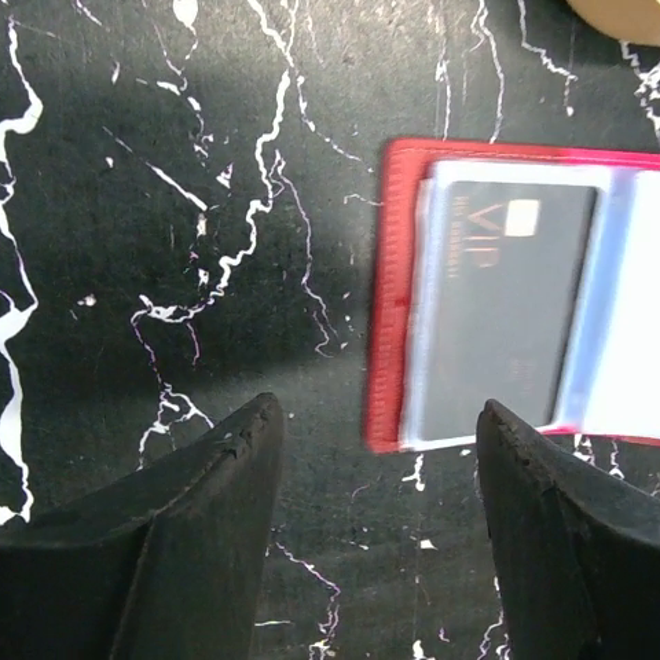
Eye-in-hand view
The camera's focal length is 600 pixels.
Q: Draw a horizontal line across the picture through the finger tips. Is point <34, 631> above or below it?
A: Below.
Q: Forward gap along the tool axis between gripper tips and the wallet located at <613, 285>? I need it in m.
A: 0.057 m.
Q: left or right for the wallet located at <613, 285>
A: Right.
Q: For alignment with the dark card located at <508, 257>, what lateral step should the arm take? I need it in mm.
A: Right: 39 mm.
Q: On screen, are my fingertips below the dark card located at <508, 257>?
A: Yes.
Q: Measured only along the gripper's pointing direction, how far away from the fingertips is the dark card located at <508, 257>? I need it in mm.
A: 53 mm.
